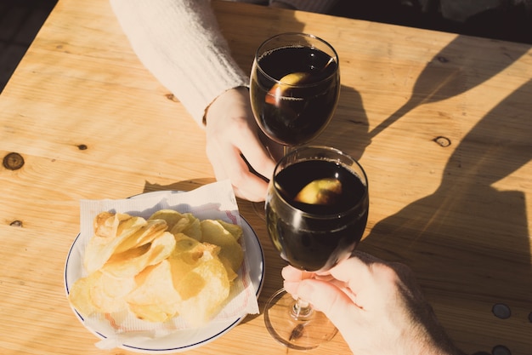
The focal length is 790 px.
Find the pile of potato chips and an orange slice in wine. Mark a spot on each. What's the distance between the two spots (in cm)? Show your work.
Pile of potato chips: at (159, 266), depth ≈ 63.0 cm
Orange slice in wine: at (320, 191), depth ≈ 59.6 cm
Offset across the image ≈ 14.0 cm
Depth offset = 63.0 − 59.6 = 3.4 cm
Straight-line distance = √(offset across the image² + depth offset²) = √(14.0² + 3.4²) = 14.4 cm
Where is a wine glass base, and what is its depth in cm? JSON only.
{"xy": [296, 326], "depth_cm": 67.2}
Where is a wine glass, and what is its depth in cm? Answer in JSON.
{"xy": [312, 231], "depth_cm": 58.0}
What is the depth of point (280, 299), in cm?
68.7
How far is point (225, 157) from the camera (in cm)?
74.7
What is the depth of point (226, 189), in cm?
73.2
